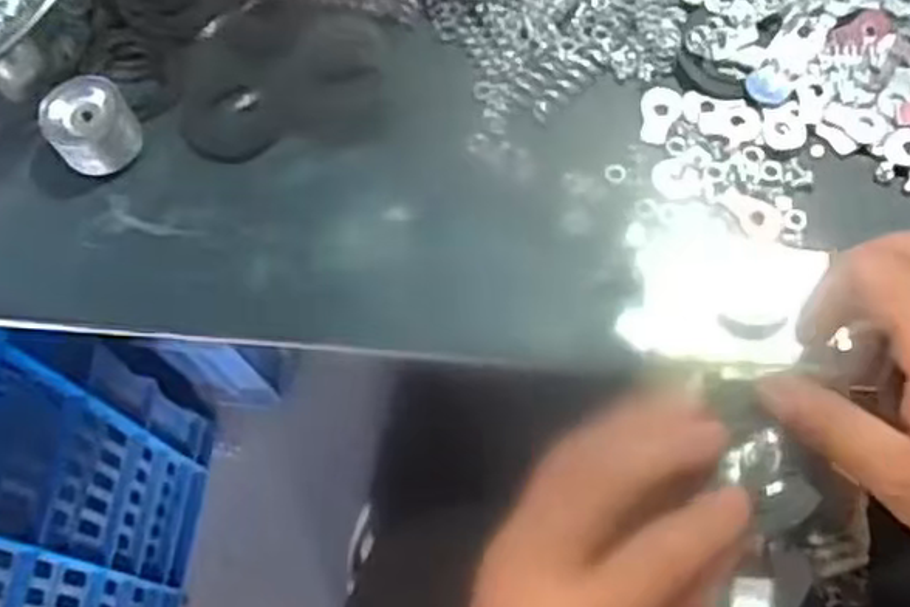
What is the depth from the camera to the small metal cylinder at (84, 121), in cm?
42.6
